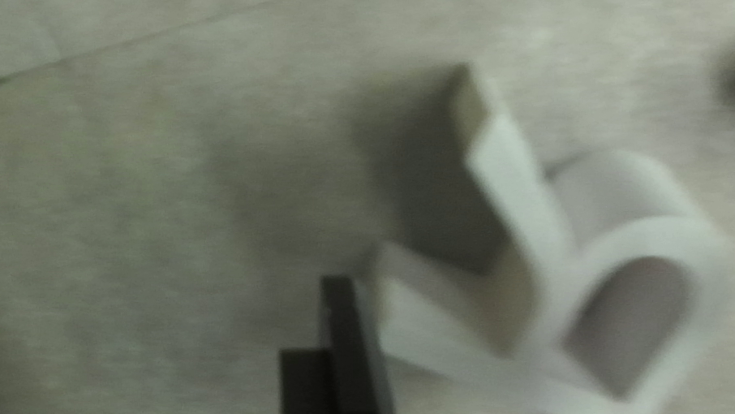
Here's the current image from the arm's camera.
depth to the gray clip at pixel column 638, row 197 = 19cm
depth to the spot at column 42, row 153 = 20cm
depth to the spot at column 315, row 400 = 12cm
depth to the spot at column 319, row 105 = 20cm
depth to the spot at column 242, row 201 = 21cm
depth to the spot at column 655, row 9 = 19cm
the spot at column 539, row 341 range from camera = 19cm
